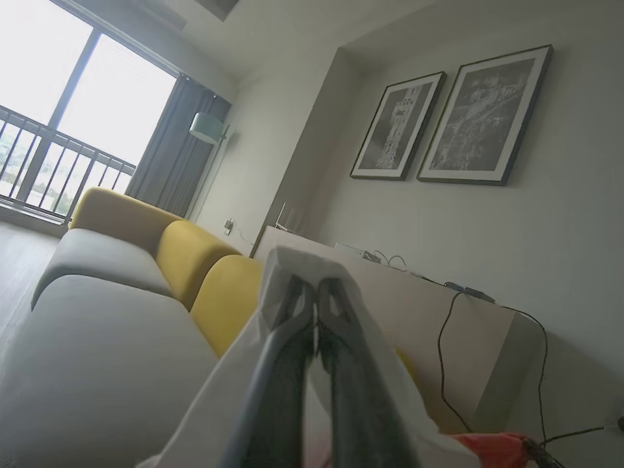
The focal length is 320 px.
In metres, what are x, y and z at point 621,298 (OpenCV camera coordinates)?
(0.834, 0.175, 0.827)

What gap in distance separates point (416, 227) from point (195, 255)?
119.5 cm

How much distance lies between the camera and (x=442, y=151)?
1.443 metres

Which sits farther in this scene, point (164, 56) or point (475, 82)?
point (164, 56)

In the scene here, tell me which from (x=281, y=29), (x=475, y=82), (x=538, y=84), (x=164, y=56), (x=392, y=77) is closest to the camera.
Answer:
(x=538, y=84)

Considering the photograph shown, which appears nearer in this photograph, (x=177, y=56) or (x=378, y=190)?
(x=378, y=190)

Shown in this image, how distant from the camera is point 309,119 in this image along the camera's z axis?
7.018ft

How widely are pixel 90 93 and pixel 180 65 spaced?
908mm

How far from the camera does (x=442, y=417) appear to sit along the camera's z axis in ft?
2.757

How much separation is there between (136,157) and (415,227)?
9.985ft

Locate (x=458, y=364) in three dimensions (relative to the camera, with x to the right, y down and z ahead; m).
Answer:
(0.395, 0.355, 0.864)

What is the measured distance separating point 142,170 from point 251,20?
1.797 metres

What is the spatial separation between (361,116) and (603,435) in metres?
1.921

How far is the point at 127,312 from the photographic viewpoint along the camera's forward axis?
1.171 metres

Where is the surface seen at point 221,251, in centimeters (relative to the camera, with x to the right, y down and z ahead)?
(-50.4, 9.6, 176.7)

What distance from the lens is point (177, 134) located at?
10.998 ft

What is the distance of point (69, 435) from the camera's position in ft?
1.804

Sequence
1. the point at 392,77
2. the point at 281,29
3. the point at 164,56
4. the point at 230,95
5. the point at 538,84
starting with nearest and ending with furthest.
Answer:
the point at 538,84 < the point at 392,77 < the point at 281,29 < the point at 164,56 < the point at 230,95

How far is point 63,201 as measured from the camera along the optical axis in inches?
117.47

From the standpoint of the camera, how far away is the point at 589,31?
3.782ft

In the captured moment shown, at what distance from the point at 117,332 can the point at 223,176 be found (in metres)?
2.148

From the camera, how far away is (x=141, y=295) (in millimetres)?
1406

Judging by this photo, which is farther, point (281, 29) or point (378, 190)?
point (281, 29)
